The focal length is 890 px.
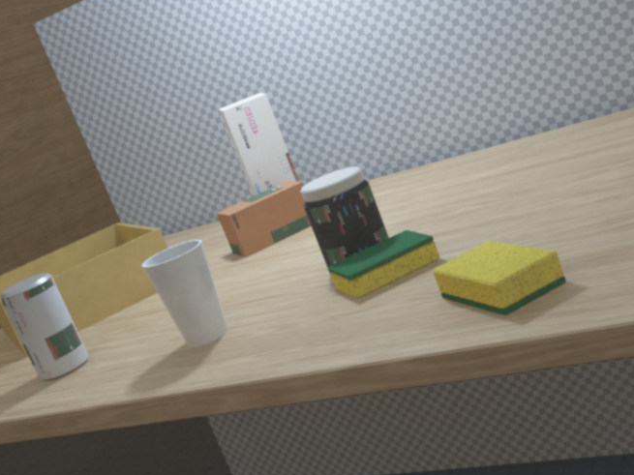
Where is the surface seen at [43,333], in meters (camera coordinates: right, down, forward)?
(-0.333, 0.117, 1.078)

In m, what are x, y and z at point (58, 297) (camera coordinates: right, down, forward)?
(-0.320, 0.074, 1.098)

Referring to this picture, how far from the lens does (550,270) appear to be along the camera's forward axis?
30.87 inches

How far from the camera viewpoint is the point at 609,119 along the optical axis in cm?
132.6

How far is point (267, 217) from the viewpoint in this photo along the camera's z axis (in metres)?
1.351

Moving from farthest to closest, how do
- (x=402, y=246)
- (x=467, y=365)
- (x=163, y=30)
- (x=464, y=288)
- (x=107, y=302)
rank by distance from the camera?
(x=163, y=30) > (x=107, y=302) > (x=402, y=246) > (x=464, y=288) > (x=467, y=365)

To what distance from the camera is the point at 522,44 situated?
1390 millimetres

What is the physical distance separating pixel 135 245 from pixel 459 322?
660mm

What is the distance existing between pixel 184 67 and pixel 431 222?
703 millimetres

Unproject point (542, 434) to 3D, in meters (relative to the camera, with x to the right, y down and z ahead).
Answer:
(0.414, 0.362, 1.633)

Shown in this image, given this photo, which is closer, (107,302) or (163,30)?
(107,302)

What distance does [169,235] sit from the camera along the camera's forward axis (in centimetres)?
177.0

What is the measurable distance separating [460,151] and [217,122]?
1.529ft

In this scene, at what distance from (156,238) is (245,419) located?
0.704 meters

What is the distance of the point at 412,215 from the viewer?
121.7 centimetres

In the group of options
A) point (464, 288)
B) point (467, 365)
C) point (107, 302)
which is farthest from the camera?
point (107, 302)

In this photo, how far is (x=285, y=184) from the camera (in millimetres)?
1402

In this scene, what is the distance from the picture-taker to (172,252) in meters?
1.043

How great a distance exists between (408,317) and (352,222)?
0.681 ft

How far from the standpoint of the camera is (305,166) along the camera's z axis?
1.625m

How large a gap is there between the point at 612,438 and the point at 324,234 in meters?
0.825

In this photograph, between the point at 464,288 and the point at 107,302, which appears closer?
the point at 464,288
